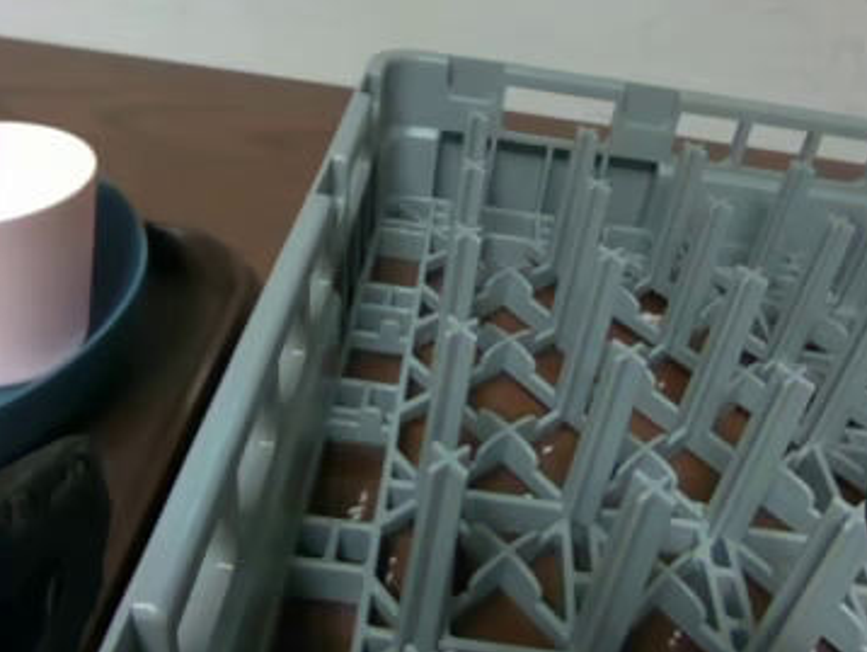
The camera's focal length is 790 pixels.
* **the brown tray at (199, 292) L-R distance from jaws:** 0.128 m left
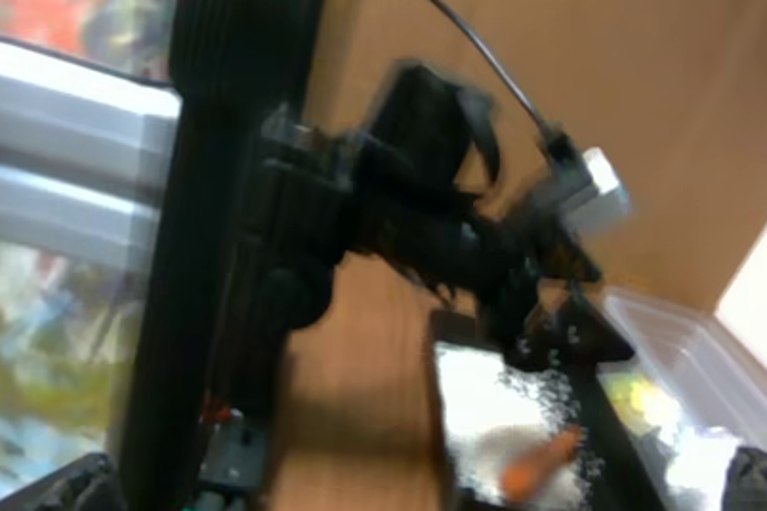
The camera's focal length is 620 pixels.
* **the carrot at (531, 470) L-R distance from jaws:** 0.096 m right
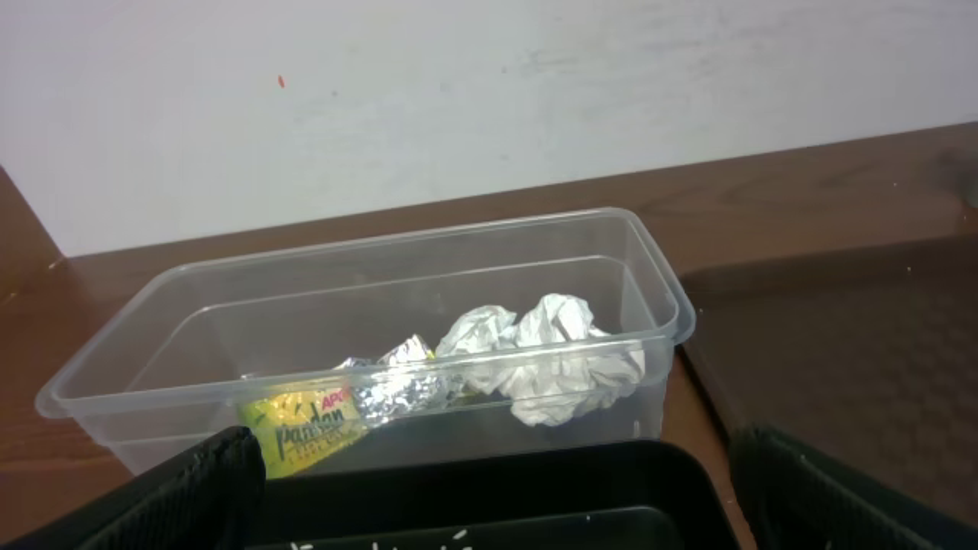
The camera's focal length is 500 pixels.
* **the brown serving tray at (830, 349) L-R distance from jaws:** 0.221 m right
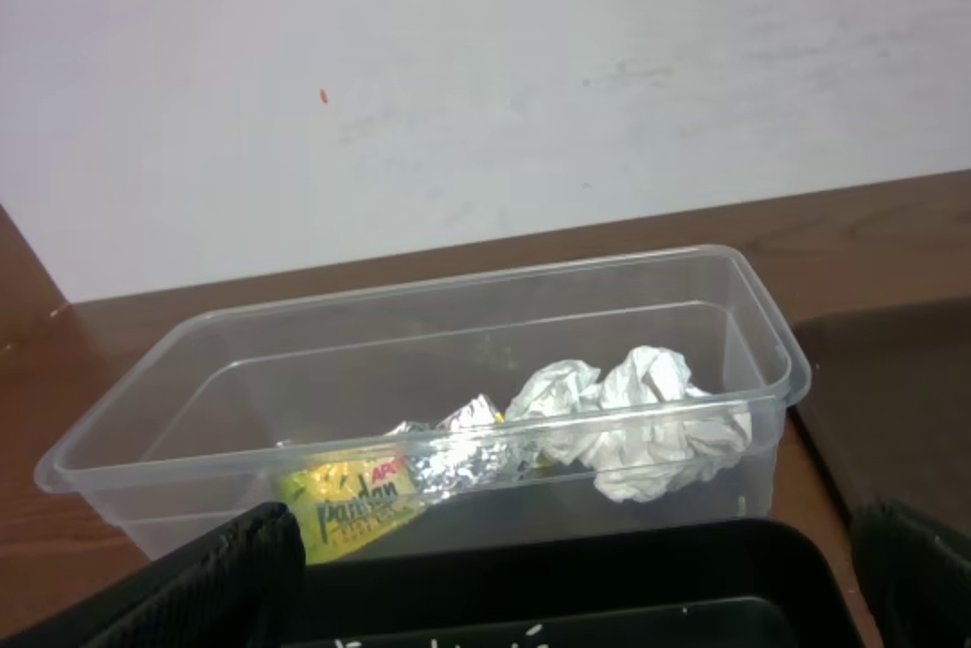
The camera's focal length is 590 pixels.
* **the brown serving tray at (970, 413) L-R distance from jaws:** 0.220 m right
